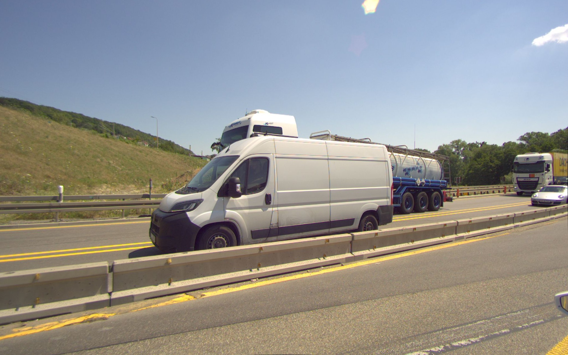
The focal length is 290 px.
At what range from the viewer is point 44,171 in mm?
17747

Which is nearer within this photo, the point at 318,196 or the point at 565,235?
the point at 318,196

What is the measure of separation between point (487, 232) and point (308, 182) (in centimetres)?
609

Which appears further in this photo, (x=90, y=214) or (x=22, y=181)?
(x=22, y=181)

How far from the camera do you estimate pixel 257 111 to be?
34.5 ft

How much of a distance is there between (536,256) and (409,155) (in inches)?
384

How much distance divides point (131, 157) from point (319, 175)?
42.8 meters

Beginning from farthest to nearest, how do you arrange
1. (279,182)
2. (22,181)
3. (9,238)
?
(22,181)
(9,238)
(279,182)

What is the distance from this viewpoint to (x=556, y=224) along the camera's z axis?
10.3 metres

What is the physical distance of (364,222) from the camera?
742cm

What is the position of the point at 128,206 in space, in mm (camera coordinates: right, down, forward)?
(-5933, 972, 10978)

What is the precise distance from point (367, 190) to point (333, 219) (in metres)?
1.34

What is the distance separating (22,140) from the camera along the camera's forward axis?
826 inches

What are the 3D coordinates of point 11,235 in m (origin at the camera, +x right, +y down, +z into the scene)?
(-7.11, 1.38, 7.53)

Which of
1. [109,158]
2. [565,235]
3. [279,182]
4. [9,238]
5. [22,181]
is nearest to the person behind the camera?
[279,182]

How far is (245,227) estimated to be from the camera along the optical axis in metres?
5.51

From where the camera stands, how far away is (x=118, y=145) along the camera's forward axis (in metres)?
45.6

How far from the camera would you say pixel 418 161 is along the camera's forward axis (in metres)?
15.3

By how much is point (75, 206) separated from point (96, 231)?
268 cm

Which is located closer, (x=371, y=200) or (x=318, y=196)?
(x=318, y=196)

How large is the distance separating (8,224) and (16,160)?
11266 mm

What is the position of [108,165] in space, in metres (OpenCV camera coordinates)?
(-18.30, -1.40, 29.99)

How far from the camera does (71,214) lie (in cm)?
1170
